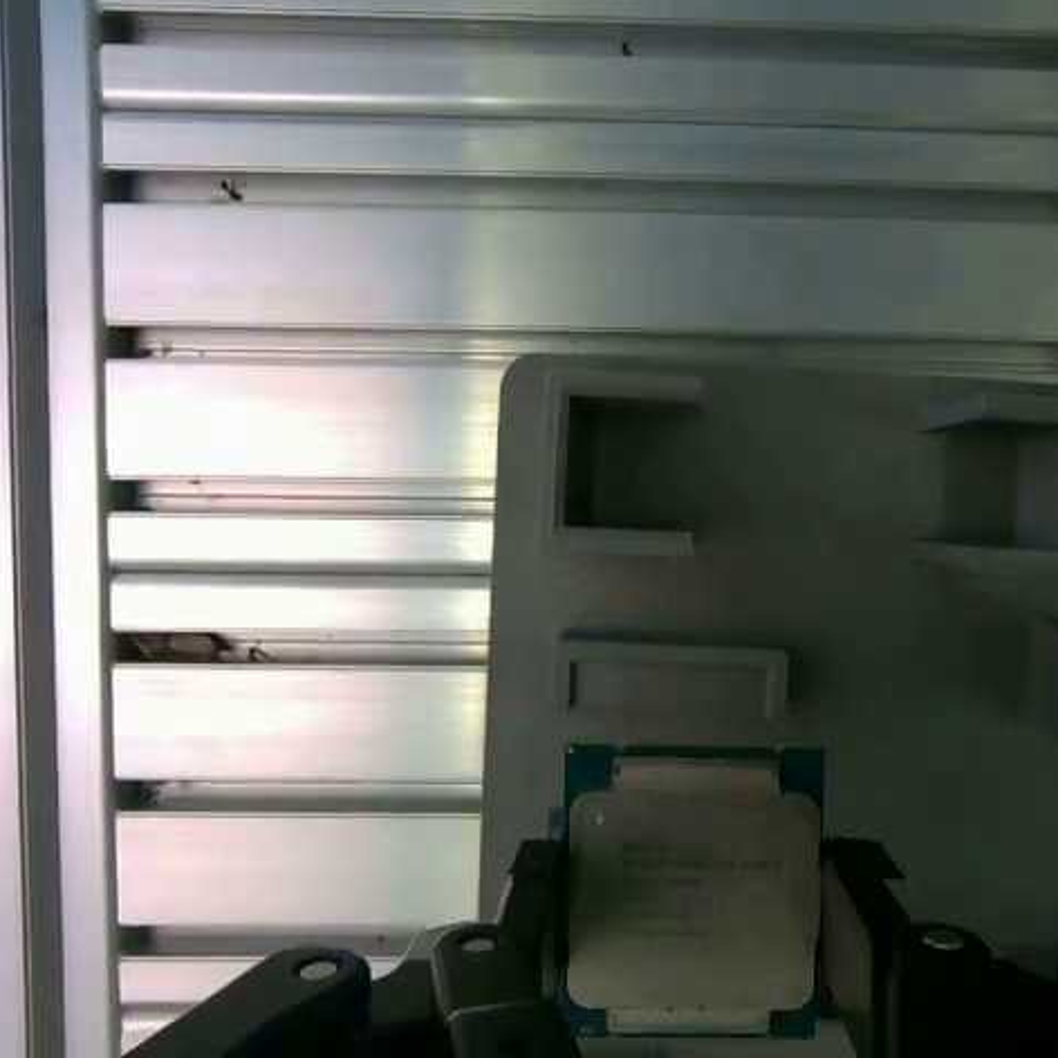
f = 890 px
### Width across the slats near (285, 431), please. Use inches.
about 1.1 in

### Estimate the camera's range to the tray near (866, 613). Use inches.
about 9.0 in

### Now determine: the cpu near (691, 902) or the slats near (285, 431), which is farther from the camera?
the slats

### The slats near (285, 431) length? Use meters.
about 0.100 m

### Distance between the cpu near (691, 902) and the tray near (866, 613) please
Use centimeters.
about 10.3 cm

